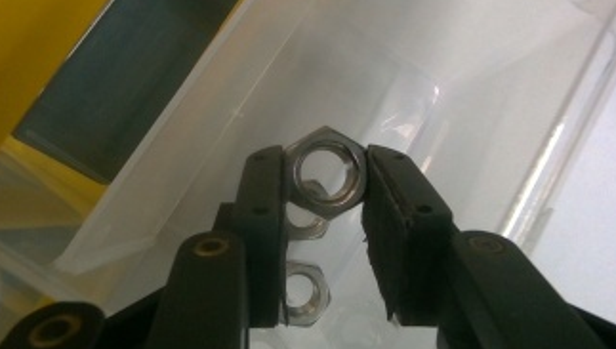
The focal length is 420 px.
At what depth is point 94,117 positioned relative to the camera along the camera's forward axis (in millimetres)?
165

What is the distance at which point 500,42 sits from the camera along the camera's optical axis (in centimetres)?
20.0

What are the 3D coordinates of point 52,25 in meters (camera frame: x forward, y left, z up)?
(0.067, 0.044, 0.025)

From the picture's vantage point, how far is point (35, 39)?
0.066 metres

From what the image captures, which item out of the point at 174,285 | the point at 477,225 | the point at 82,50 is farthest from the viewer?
the point at 477,225

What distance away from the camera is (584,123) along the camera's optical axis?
7.95 inches

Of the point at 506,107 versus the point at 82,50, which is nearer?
the point at 82,50

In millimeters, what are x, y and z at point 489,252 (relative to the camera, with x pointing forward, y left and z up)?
(71, -30, -13)

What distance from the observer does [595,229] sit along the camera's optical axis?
0.198 m

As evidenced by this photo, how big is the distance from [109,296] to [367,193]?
0.130 meters

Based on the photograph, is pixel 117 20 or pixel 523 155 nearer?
pixel 117 20

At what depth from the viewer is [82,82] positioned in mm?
165

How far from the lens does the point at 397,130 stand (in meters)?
0.191

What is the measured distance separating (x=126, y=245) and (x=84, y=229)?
83 mm

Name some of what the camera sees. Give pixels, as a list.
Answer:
- hex nut [325,174]

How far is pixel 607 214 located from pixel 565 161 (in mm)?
31

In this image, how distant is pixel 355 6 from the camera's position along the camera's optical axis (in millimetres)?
193

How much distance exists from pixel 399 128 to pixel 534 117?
0.066 m
